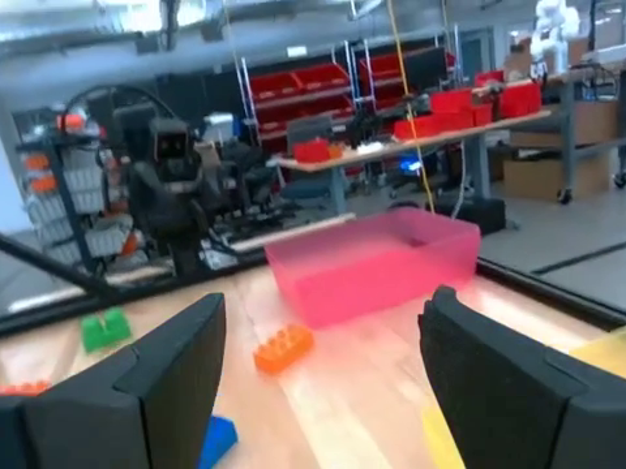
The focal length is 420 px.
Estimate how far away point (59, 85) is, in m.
4.207
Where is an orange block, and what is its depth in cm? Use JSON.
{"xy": [290, 344], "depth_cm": 44.3}
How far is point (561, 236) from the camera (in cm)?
256.7
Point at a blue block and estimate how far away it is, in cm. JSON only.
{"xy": [222, 437], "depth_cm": 33.4}
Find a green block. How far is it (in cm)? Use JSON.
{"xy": [107, 331], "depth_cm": 56.0}
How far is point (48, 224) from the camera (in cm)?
248.3
